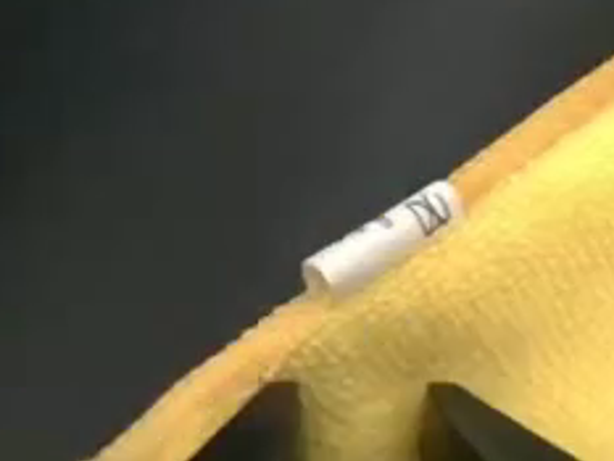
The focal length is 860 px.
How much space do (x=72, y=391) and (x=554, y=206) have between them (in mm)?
68

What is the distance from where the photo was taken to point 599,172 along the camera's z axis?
0.121 meters

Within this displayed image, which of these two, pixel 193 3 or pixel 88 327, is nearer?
pixel 88 327

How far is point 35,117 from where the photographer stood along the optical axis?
0.117 metres

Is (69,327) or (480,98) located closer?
(69,327)

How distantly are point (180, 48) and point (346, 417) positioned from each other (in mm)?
58

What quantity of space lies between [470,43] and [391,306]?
45mm

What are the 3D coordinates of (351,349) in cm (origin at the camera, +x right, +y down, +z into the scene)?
(0.6, 1.5, 10.9)

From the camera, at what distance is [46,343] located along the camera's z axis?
0.105 metres

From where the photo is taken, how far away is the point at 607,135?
4.86 inches

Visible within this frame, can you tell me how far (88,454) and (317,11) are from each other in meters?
0.072

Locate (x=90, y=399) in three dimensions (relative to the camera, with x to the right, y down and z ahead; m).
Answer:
(-0.026, 0.021, 0.103)

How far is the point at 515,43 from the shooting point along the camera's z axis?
0.132 metres

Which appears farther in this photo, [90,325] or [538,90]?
[538,90]

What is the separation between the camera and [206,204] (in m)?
0.115

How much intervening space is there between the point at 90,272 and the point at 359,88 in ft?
0.153

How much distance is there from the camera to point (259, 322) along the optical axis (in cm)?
10.9

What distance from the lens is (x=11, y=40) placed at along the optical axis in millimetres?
121

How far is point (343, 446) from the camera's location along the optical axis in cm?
10.6

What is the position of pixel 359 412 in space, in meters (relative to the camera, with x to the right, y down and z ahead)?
(0.007, 0.023, 0.108)

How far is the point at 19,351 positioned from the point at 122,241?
1.9 centimetres
